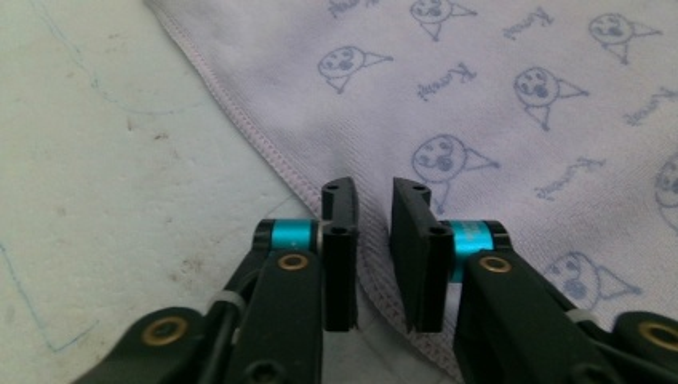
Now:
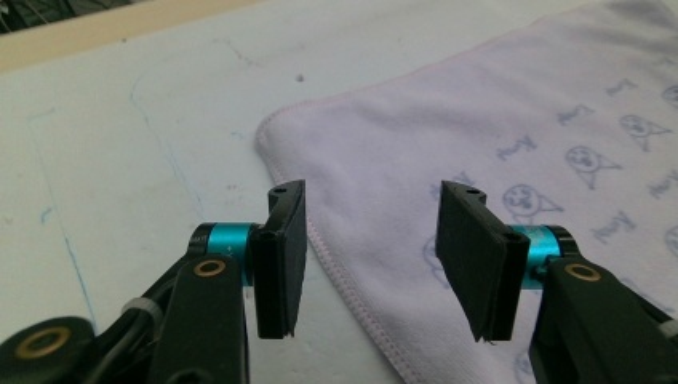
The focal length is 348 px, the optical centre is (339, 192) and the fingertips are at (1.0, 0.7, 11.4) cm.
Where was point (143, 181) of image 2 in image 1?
[16, 42]
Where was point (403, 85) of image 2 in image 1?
out of view
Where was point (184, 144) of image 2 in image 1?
[61, 5]
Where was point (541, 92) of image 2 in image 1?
out of view
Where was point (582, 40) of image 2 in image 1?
out of view
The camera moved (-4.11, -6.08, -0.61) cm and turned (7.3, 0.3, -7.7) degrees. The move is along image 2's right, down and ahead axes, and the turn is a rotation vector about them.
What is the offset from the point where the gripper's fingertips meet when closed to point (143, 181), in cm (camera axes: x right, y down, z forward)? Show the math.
Match in image 1: (16, 42)
Lens distortion: small
Without the rotation = (16, 42) rotated by (-7.3, -0.3, 7.7) degrees = (49, 52)
Parallax in y = 52 - 181 = -129 px
Pixels from centre = 52 - 192 = -140 px
Depth = (focal length * move down - pixels from centre * move ahead) / parallax = (348 * (-6.08) - (-140) * (-0.61)) / (-129) = (-2115.84 - 85.4) / (-129) = -2201.24 / (-129) = 17.1 cm
Right of the camera = (x - centre x) * depth / focal length = (143 - 339) * 17.1 / 348 = -9.6 cm
Down from the camera = (y - centre y) * depth / focal length = (181 - 192) * 17.1 / 348 = -0.5 cm
Offset = (right, down, depth) - fingertips = (-9.6, -0.5, 17.1) - (1.0, 0.7, 11.4) = (-10.6, -1.2, 5.7) cm
If I closed now, would that point be between the fingertips? no
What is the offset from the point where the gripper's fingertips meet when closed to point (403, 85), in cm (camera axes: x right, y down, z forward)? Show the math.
Match in image 1: out of view, so can't triangulate
Depth ~ 22.1 cm
Right of the camera = (x - centre x) * depth / focal length = (403 - 339) * 22.1 / 348 = 4.1 cm
Down from the camera = (y - centre y) * depth / focal length = (85 - 192) * 22.1 / 348 = -6.8 cm
Offset = (right, down, depth) - fingertips = (4.1, -6.8, 22.1) - (1.0, 0.7, 11.4) = (3.1, -7.5, 10.7) cm
If I closed now, would that point be between the fingertips? no
